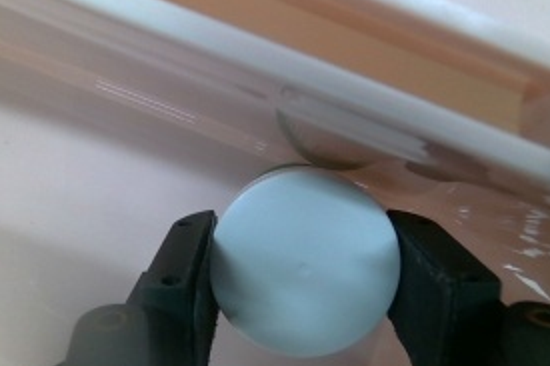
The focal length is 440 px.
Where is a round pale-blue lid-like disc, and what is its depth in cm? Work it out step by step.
Pixel: (305, 275)
Endpoints: (219, 225), (391, 302)
Apparent size = sqrt((391 - 219)^2 + (302 - 225)^2) = 188 px
True size ≈ 3.9 cm
Depth = focal length * true size / apparent size = 440 * 3.9 / 188 = 9.1 cm
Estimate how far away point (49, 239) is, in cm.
17.3
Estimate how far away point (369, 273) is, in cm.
8.9
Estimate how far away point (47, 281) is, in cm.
17.5
